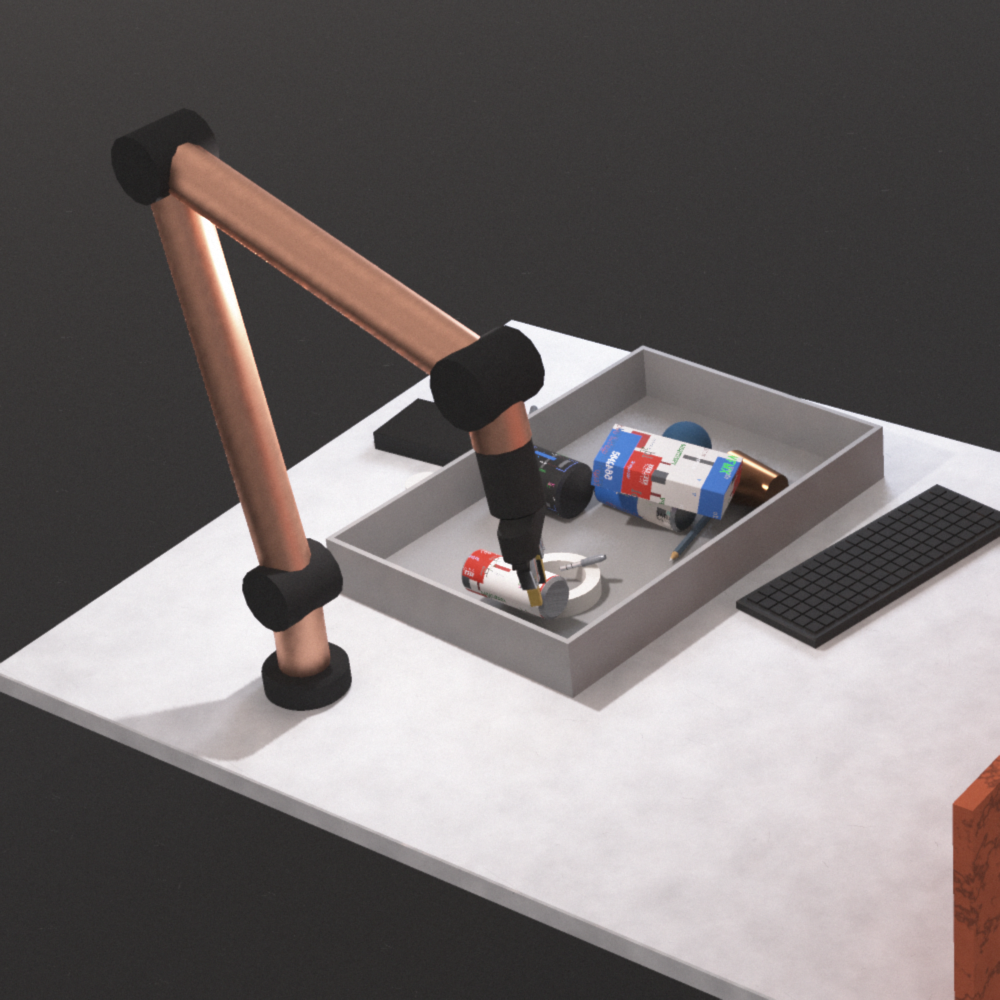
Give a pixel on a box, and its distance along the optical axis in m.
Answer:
(667, 471), 3.347 m

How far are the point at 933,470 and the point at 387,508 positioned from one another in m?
0.703

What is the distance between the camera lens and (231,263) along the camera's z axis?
5.660 m

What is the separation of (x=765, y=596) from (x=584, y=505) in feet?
1.065

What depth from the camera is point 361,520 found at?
11.057 feet

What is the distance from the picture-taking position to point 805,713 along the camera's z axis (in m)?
3.063

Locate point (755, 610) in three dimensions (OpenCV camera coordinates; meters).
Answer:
(0.303, 0.131, 3.229)

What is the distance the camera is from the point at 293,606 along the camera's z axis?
10.107 feet

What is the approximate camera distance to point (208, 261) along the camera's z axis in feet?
9.679

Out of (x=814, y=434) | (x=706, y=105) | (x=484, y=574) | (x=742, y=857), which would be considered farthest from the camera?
(x=706, y=105)

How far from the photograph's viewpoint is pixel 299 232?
2811 mm

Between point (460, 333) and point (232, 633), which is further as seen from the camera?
point (232, 633)

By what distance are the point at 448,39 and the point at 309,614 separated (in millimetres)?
3740

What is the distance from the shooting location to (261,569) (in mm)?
3089

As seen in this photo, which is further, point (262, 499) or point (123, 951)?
point (123, 951)

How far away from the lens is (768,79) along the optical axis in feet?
20.470

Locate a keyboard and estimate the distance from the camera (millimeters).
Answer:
(873, 566), 3279 millimeters

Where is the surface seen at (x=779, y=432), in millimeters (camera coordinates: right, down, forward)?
(367, -89, 3576)

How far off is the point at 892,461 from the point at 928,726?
58.4cm
